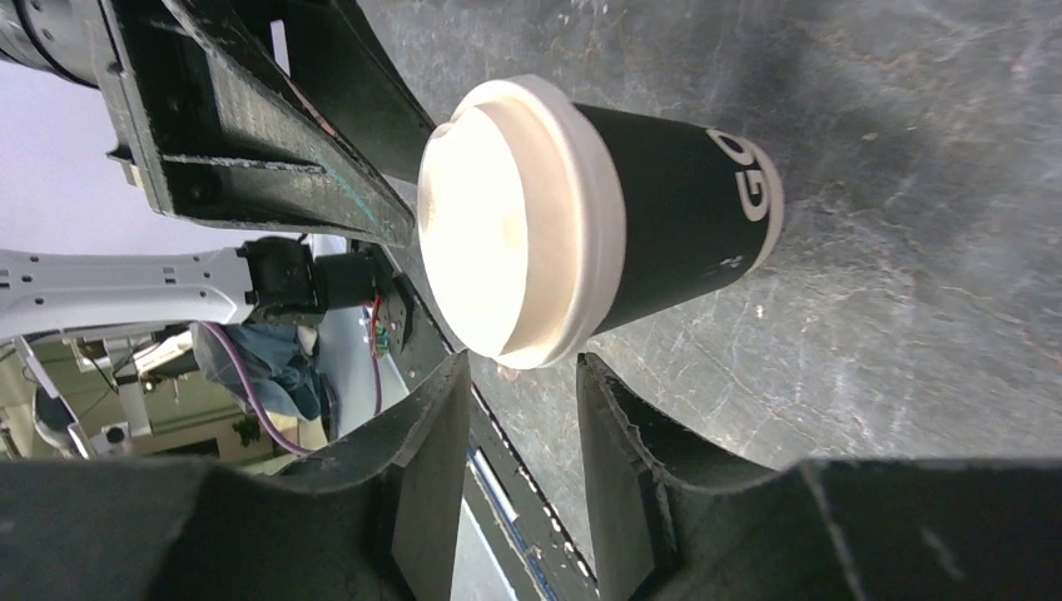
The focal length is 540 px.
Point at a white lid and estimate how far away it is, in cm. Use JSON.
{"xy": [521, 215], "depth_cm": 13.0}
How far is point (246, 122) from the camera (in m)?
0.171
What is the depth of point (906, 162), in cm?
16.8
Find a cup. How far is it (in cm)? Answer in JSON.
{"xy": [599, 212], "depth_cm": 13.4}
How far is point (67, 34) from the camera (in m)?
0.174
